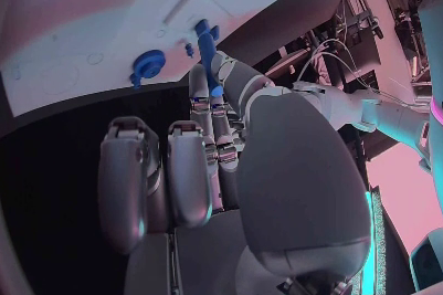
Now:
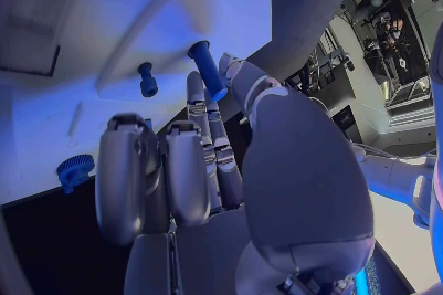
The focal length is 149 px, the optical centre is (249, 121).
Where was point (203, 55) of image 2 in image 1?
moved
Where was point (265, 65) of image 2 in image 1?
[298, 8]
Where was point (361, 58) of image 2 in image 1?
[392, 27]
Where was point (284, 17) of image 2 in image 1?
out of view
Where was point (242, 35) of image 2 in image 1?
out of view
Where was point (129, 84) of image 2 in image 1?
out of view
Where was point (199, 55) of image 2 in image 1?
moved
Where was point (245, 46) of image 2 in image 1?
out of view
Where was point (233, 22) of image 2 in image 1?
out of view
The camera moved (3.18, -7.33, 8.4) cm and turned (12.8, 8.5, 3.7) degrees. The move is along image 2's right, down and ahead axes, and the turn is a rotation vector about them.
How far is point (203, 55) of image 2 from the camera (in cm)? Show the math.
Match in image 1: it moved, so can't triangulate
Depth by eye ≈ 12.0 cm
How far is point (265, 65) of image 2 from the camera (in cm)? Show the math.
Match in image 1: (298, 8)
Lens distortion: too large to triangulate
Depth by eye ≈ 32.1 cm
